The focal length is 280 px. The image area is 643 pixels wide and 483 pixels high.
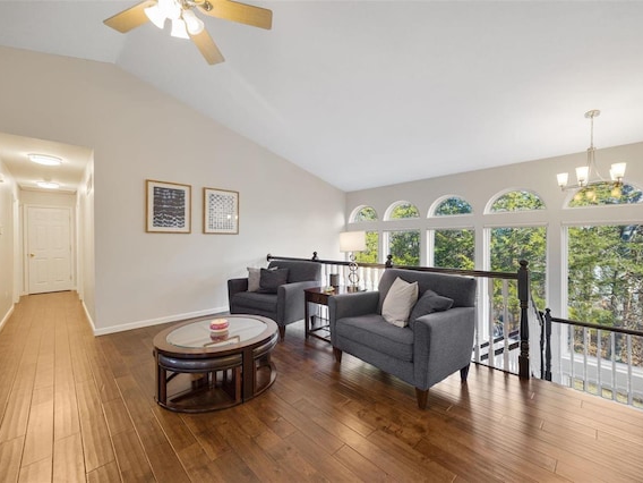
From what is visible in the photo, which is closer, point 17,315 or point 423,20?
point 423,20

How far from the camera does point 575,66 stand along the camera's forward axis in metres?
2.56

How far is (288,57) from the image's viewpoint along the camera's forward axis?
3080 millimetres

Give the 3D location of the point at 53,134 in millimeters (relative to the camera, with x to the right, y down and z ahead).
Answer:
(-3096, -1234, 3273)

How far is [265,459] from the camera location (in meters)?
1.53

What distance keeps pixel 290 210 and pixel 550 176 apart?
14.1 feet

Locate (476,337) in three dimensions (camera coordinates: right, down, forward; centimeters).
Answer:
(146, 90, 267)

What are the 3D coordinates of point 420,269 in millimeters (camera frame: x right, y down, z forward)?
(1033, 292, 2957)

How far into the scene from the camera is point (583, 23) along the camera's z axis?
218 centimetres

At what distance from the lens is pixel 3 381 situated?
2369mm

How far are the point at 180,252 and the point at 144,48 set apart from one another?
2.61 meters

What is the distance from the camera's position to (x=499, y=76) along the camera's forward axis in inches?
111

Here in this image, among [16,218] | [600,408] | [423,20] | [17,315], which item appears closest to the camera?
[600,408]

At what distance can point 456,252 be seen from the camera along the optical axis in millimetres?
5313

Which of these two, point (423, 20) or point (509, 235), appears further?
point (509, 235)

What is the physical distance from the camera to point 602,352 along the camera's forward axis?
3910mm

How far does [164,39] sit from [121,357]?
11.4 ft

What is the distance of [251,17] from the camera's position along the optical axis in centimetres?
200

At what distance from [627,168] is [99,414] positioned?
6.15 meters

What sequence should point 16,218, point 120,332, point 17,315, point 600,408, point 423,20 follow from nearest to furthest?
1. point 600,408
2. point 423,20
3. point 120,332
4. point 17,315
5. point 16,218

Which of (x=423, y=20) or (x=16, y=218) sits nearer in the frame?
(x=423, y=20)

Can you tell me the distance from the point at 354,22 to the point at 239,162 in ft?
9.80

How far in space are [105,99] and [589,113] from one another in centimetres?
578
